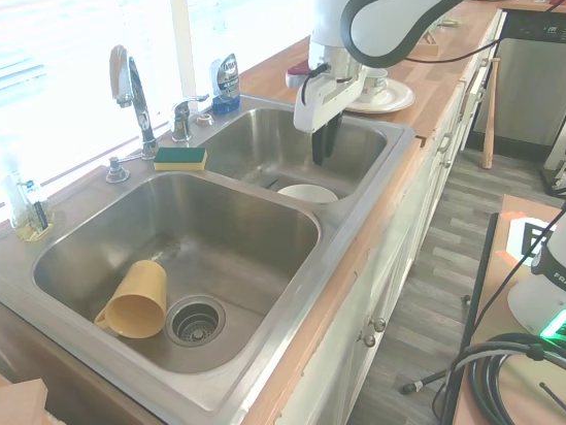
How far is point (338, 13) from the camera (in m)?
0.590
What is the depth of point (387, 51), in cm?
50.2
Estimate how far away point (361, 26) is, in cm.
49.9
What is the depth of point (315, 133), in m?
0.712
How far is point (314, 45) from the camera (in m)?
0.636
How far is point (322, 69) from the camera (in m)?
0.631
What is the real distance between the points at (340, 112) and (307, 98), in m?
0.139
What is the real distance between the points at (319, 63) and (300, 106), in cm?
7.7
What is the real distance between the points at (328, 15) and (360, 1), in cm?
10.4
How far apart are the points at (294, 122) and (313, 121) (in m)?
0.032
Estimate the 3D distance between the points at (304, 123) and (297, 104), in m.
0.031
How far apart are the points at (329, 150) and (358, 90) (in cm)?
12.2
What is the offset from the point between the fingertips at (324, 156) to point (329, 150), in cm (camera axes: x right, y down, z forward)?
1.1, -1.2, 0.8
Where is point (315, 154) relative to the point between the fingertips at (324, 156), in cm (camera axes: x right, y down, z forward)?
-2.0, -0.2, -2.8
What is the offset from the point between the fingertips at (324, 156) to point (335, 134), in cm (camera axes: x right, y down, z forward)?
1.8, -3.9, -1.6
